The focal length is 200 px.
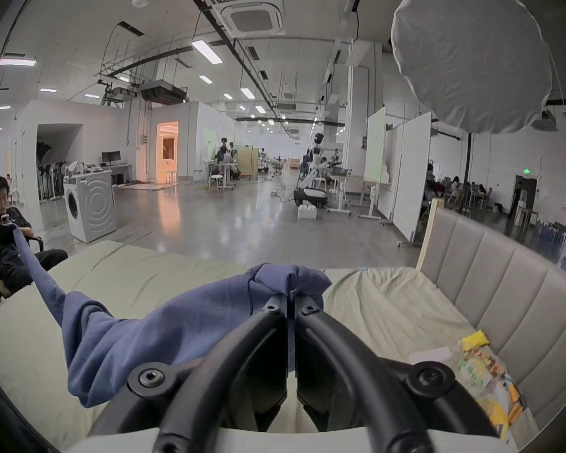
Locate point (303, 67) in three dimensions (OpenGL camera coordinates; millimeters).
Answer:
(687, 5707, -5575)

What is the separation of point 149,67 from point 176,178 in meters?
4.489

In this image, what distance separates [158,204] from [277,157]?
187.44 inches

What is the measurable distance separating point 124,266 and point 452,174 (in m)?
10.342

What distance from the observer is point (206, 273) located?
32.65 inches

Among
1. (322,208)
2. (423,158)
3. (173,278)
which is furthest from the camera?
(322,208)

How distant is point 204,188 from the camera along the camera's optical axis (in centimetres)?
559.8

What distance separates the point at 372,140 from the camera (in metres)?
3.563

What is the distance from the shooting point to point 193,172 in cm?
632.3

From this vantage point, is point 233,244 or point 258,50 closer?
point 233,244

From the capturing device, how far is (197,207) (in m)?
3.757

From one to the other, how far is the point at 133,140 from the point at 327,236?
757.0cm

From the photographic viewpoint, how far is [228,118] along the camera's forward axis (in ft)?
22.411

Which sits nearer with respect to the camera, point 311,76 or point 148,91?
point 148,91

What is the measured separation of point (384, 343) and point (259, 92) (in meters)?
8.447

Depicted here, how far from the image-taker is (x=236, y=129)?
6.997 meters

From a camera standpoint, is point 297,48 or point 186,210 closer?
point 186,210

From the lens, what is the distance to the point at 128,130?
5.402m

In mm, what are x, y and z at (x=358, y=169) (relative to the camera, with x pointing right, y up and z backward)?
(2168, 1607, -5236)

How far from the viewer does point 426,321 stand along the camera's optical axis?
53.4 centimetres

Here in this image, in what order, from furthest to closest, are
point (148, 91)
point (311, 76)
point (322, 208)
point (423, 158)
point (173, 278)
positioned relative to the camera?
1. point (311, 76)
2. point (148, 91)
3. point (322, 208)
4. point (423, 158)
5. point (173, 278)

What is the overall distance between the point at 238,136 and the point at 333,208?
206.55 inches

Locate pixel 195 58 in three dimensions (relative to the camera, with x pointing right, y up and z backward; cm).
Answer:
(-311.3, 563.4, -473.1)
